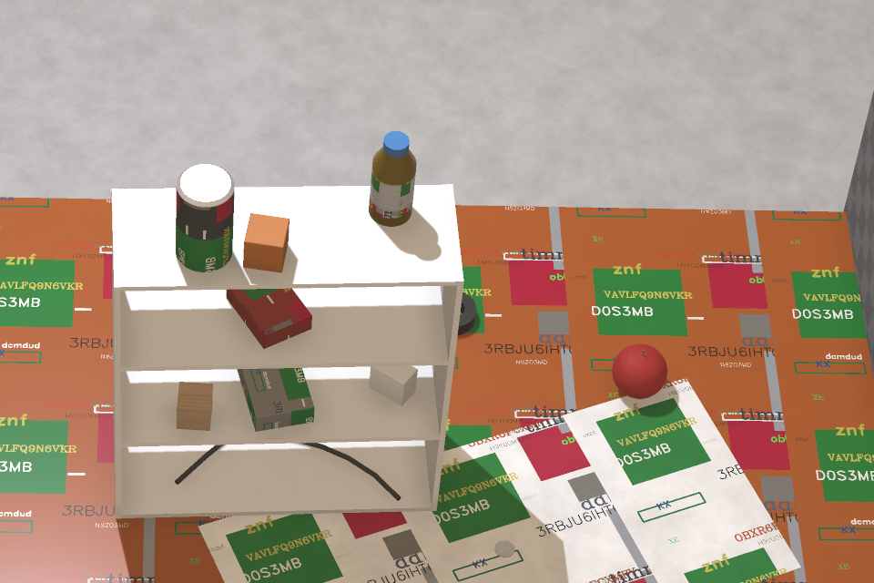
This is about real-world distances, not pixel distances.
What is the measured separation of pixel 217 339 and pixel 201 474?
294 millimetres

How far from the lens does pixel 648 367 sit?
4180 mm

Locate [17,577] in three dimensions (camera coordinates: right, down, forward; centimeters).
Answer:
(-51.8, 35.4, 397.2)

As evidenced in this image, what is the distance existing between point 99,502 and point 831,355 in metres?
1.000

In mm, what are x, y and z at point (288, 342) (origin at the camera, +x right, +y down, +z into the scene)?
(-179, 61, 3857)

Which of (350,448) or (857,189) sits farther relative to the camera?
(857,189)

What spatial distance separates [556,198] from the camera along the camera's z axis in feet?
17.910

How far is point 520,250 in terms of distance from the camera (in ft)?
14.372

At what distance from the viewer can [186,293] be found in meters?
3.895

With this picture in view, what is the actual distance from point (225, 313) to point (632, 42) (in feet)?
6.525

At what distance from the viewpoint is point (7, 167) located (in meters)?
5.415

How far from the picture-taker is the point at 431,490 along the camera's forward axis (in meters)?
4.067

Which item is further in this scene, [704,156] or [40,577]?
[704,156]

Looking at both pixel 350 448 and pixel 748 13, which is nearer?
pixel 350 448

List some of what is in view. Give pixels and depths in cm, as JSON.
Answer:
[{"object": "bottle", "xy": [392, 181], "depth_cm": 373.2}, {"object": "block", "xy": [394, 382], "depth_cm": 396.7}]

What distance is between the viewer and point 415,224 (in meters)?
3.797

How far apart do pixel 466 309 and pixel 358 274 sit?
558mm

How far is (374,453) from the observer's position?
4128mm
